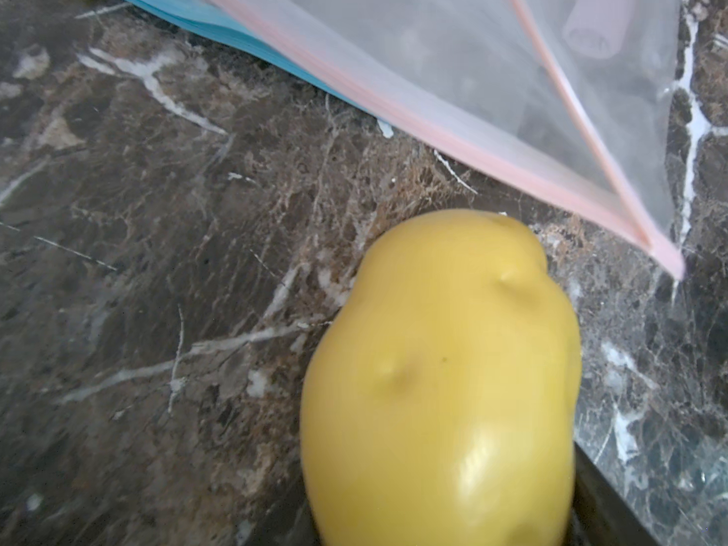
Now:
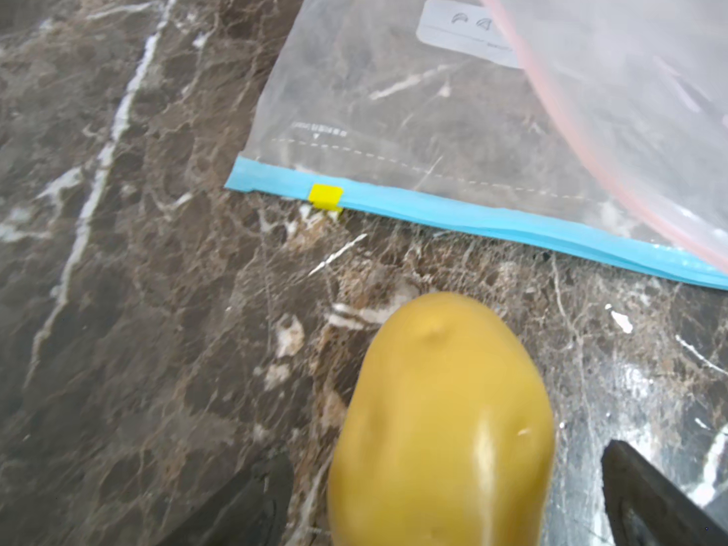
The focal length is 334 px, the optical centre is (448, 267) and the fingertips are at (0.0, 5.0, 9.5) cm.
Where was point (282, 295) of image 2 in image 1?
[38, 29]
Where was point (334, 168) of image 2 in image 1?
out of view
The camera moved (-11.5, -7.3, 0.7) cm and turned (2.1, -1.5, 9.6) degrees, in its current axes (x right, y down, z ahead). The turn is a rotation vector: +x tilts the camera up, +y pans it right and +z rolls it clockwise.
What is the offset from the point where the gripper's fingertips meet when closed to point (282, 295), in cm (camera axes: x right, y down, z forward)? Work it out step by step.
Same point in image 1: (38, 29)
Lens distortion: small
Corrected for the turn = (38, 29) rotated by (-2.1, 1.5, -9.6) degrees = (37, 121)
Disparity in x = 37 - 282 = -245 px
Pixels from centre = 37 - 448 = -411 px
Depth = (focal length * move right - pixels from centre * move ahead) / disparity = (334 * (-11.5) - (-411) * 0.7) / (-245) = (-3841 - (-287.7)) / (-245) = -3553.3 / (-245) = 14.5 cm
Right of the camera = (x - centre x) * depth / focal length = (282 - 448) * 14.5 / 334 = -7.2 cm
Down from the camera = (y - centre y) * depth / focal length = (295 - 267) * 14.5 / 334 = 1.2 cm
From the fingertips = (right, down, depth) - fingertips = (-7.2, 1.2, 14.5) - (0.0, 5.0, 9.5) = (-7.2, -3.8, 5.0) cm
Is that point where the fingertips would close? no
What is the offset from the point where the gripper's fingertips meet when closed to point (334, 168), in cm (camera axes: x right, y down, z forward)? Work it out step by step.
Same point in image 1: out of view, so can't triangulate
Depth: about 16.4 cm
Right of the camera: about -5.6 cm
Down from the camera: about -4.5 cm
From the fingertips = (right, down, depth) - fingertips = (-5.6, -4.5, 16.4) - (0.0, 5.0, 9.5) = (-5.6, -9.5, 6.9) cm
Is that point where the fingertips would close? no
